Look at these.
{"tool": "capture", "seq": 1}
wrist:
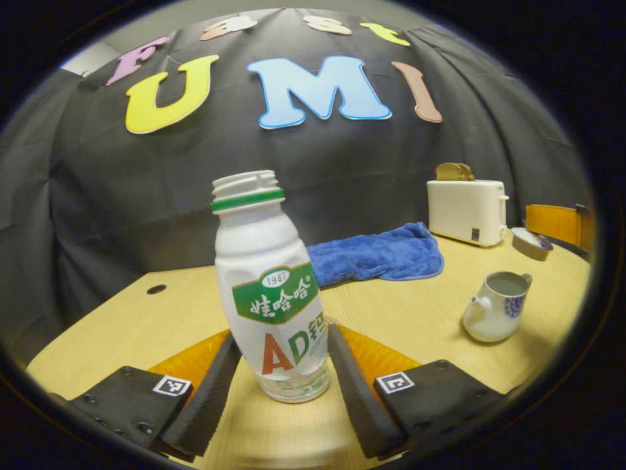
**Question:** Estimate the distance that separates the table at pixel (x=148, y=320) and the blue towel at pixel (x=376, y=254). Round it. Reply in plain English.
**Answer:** Measured point to point, the table at pixel (x=148, y=320) and the blue towel at pixel (x=376, y=254) are 49 cm apart.

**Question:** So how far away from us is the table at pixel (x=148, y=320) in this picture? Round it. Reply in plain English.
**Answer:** From the lens, the table at pixel (x=148, y=320) is about 27 cm away.

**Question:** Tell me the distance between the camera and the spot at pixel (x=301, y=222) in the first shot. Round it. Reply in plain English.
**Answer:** The spot at pixel (x=301, y=222) in the first shot lies at roughly 51 cm from the camera.

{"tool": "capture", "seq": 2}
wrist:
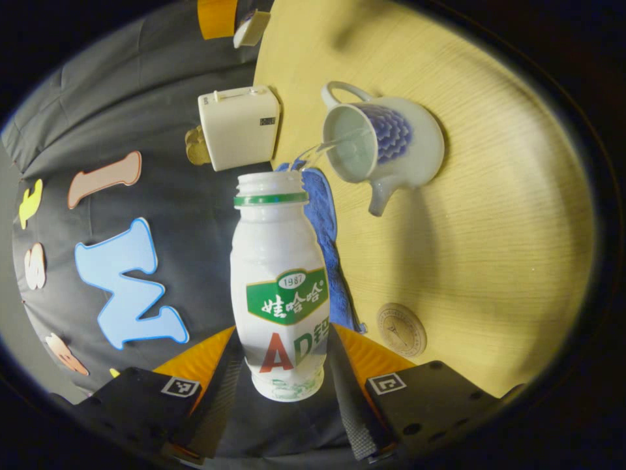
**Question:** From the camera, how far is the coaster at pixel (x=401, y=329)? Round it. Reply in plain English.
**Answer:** The coaster at pixel (x=401, y=329) lies at roughly 25 cm from the camera.

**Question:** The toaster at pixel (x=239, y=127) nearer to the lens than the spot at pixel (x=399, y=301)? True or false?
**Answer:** false

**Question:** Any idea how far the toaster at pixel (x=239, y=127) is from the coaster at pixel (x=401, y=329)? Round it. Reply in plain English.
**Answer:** The distance separating the toaster at pixel (x=239, y=127) and the coaster at pixel (x=401, y=329) is roughly 47 cm.

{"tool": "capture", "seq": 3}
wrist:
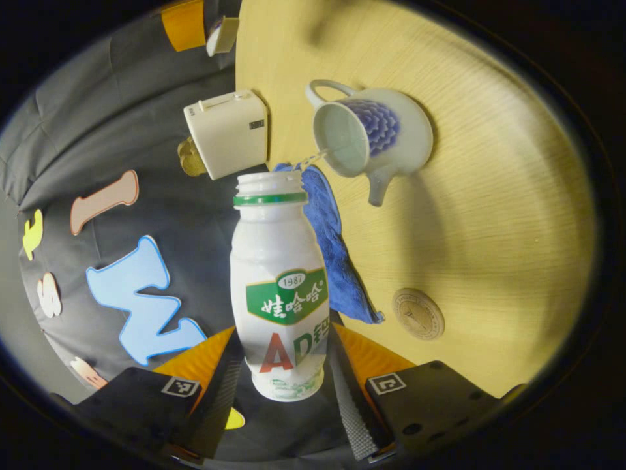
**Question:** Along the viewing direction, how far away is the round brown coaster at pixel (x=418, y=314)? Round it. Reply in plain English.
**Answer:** The camera is separated from the round brown coaster at pixel (x=418, y=314) by 25 cm.

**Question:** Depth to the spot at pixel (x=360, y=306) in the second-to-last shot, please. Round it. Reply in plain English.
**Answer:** The spot at pixel (x=360, y=306) in the second-to-last shot lies at roughly 35 cm from the camera.

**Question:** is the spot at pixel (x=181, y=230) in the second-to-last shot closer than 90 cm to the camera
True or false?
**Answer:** true

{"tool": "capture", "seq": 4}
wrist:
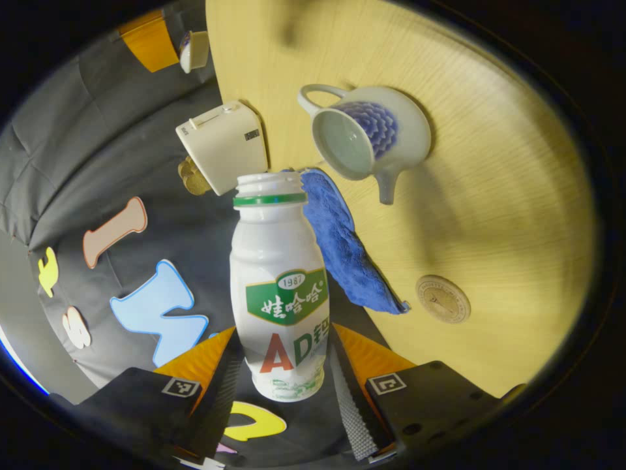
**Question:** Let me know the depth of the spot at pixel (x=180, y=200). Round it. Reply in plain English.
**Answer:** The camera is separated from the spot at pixel (x=180, y=200) by 46 cm.

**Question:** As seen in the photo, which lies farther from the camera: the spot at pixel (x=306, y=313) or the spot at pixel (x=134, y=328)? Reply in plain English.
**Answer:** Seen from the camera, of the spot at pixel (x=306, y=313) and the spot at pixel (x=134, y=328) the further one is the spot at pixel (x=134, y=328).

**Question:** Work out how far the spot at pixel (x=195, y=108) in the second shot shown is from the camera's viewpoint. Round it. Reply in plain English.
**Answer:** The camera sees the spot at pixel (x=195, y=108) in the second shot shown at a depth of 44 cm.

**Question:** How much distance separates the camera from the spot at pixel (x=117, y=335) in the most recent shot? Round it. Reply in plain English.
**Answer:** The spot at pixel (x=117, y=335) in the most recent shot sits 32 cm from the camera.

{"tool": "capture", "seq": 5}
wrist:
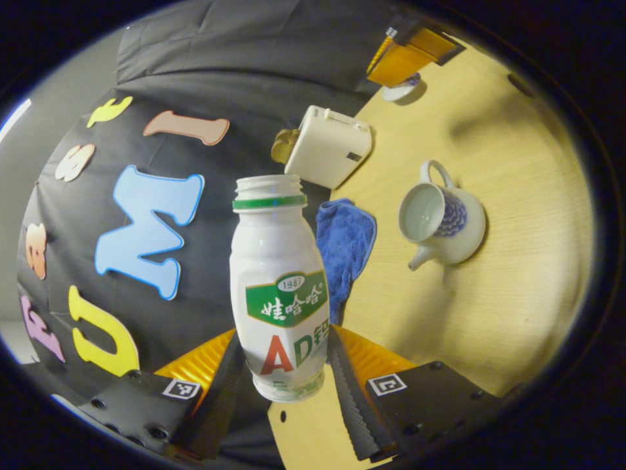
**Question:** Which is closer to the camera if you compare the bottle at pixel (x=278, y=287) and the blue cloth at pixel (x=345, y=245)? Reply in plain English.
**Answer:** Looking at the bottle at pixel (x=278, y=287) and the blue cloth at pixel (x=345, y=245), what sits nearer the lens is the bottle.

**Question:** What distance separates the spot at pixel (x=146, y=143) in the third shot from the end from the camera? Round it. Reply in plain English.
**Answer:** The distance from the camera to the spot at pixel (x=146, y=143) in the third shot from the end comes out to 41 cm.

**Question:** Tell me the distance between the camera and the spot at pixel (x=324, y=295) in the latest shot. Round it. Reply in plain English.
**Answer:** The spot at pixel (x=324, y=295) in the latest shot lies at roughly 11 cm from the camera.

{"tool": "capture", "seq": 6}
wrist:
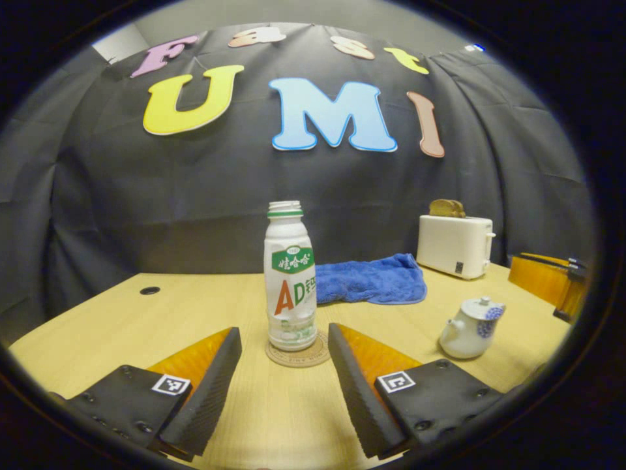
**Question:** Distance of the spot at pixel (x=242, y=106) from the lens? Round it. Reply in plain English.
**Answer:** The estimated depth of the spot at pixel (x=242, y=106) from the camera is 43 cm.

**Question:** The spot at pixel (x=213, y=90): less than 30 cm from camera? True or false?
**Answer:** false

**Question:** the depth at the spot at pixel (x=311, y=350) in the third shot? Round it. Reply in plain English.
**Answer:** Along the camera's viewing axis, the spot at pixel (x=311, y=350) in the third shot is 10 cm out.

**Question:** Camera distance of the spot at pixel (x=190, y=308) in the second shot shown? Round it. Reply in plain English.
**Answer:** In camera coordinates, the spot at pixel (x=190, y=308) in the second shot shown has a depth of 39 cm.

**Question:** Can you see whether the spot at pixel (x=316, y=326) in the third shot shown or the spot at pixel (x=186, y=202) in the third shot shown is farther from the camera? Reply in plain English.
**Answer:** Of the spot at pixel (x=316, y=326) in the third shot shown and the spot at pixel (x=186, y=202) in the third shot shown, the one farther from the camera is the spot at pixel (x=186, y=202) in the third shot shown.

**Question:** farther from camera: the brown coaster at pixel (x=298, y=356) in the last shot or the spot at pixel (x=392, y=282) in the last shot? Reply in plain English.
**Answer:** Comparing how far the brown coaster at pixel (x=298, y=356) in the last shot and the spot at pixel (x=392, y=282) in the last shot are from the camera, the farther is the spot at pixel (x=392, y=282) in the last shot.

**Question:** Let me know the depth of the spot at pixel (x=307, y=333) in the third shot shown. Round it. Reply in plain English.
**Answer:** The distance from the camera to the spot at pixel (x=307, y=333) in the third shot shown comes out to 10 cm.

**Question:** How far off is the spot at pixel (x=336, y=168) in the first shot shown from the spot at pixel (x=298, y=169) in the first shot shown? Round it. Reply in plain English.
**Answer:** The direct distance between the spot at pixel (x=298, y=169) in the first shot shown and the spot at pixel (x=336, y=168) in the first shot shown works out to 9 cm.

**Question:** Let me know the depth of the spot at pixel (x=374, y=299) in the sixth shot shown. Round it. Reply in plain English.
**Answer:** The estimated depth of the spot at pixel (x=374, y=299) in the sixth shot shown from the camera is 37 cm.

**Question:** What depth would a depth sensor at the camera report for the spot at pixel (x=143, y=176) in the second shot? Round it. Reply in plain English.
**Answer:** The spot at pixel (x=143, y=176) in the second shot appears at a camera distance of 38 cm.

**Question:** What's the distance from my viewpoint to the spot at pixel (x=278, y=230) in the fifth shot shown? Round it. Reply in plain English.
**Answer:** The z-distance from the camera to the spot at pixel (x=278, y=230) in the fifth shot shown is 9 cm.

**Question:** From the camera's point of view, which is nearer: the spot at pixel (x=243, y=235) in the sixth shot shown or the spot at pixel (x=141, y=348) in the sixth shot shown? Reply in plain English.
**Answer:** Comparing the spot at pixel (x=243, y=235) in the sixth shot shown and the spot at pixel (x=141, y=348) in the sixth shot shown, the smaller distance from the camera belongs to the spot at pixel (x=141, y=348) in the sixth shot shown.

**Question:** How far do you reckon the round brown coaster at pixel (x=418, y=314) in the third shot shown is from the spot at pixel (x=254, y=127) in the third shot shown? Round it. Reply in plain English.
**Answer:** As the crow flies, the round brown coaster at pixel (x=418, y=314) in the third shot shown to the spot at pixel (x=254, y=127) in the third shot shown is 46 cm.

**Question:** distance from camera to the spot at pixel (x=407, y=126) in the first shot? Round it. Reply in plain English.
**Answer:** The z-distance from the camera to the spot at pixel (x=407, y=126) in the first shot is 46 cm.

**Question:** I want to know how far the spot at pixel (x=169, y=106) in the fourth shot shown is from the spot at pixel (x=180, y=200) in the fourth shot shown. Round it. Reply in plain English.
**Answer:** The spot at pixel (x=169, y=106) in the fourth shot shown and the spot at pixel (x=180, y=200) in the fourth shot shown sit about 38 cm from each other.

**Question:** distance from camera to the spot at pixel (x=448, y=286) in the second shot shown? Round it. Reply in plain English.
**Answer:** Looking through the camera, the spot at pixel (x=448, y=286) in the second shot shown is about 18 cm away.

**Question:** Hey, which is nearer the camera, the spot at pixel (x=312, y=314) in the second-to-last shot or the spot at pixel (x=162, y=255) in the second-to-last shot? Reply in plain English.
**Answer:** In the depth comparison of the spot at pixel (x=312, y=314) in the second-to-last shot and the spot at pixel (x=162, y=255) in the second-to-last shot, the closer one is the spot at pixel (x=312, y=314) in the second-to-last shot.

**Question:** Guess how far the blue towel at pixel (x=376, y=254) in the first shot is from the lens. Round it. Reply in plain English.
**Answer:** The distance from the camera to the blue towel at pixel (x=376, y=254) in the first shot is 41 cm.

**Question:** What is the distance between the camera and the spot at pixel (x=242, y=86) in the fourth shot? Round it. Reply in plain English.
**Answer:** Seen from the camera, the spot at pixel (x=242, y=86) in the fourth shot lies at a depth of 31 cm.

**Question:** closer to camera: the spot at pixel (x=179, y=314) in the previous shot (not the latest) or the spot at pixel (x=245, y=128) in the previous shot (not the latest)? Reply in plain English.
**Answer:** Comparing the spot at pixel (x=179, y=314) in the previous shot (not the latest) and the spot at pixel (x=245, y=128) in the previous shot (not the latest), the smaller distance from the camera belongs to the spot at pixel (x=179, y=314) in the previous shot (not the latest).

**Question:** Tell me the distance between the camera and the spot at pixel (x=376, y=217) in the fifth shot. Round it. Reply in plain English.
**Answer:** The distance from the camera to the spot at pixel (x=376, y=217) in the fifth shot comes out to 37 cm.

